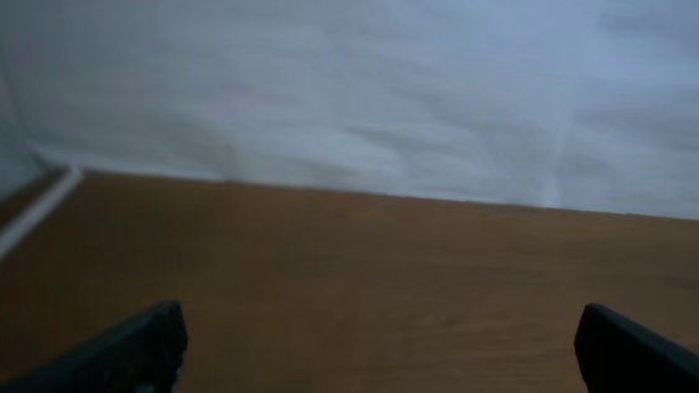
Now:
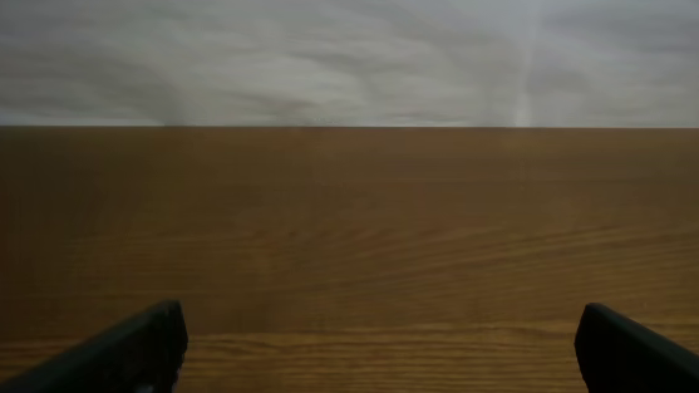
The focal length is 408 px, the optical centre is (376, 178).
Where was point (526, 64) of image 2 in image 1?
[555, 153]
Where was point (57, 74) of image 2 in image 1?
[137, 131]
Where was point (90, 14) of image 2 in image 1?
[172, 85]
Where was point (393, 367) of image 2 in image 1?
out of view
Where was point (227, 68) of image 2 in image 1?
[282, 136]
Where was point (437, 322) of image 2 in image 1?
out of view
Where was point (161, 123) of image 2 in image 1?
[219, 177]
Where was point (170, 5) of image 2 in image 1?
[239, 82]
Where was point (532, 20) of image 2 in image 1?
[564, 115]
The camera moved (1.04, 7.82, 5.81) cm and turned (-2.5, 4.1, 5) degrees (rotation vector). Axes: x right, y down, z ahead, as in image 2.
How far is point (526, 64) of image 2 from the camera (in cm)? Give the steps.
Match in image 1: (555, 153)
Lens distortion: small
Without the rotation = (555, 153) rotated by (2.5, -4.1, -5) degrees = (518, 122)
Parallax in y = 122 - 64 = 58 px
Pixels from centre = 122 - 178 = -56 px
Depth = (focal length · move down - pixels from centre · move ahead) / parallax = (408 · 7.82 - (-56) · 5.81) / 58 = (3190.56 - (-325.36)) / 58 = 3515.92 / 58 = 60.6 cm
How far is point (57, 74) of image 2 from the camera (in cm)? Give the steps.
Match in image 1: (137, 131)
Lens distortion: small
Without the rotation = (137, 131) rotated by (2.5, -4.1, -5) degrees = (90, 134)
Parallax in y = 134 - 74 = 60 px
Pixels from centre = 134 - 178 = -44 px
Depth = (focal length · move down - pixels from centre · move ahead) / parallax = (408 · 7.82 - (-44) · 5.81) / 60 = (3190.56 - (-255.64)) / 60 = 3446.2 / 60 = 57.4 cm
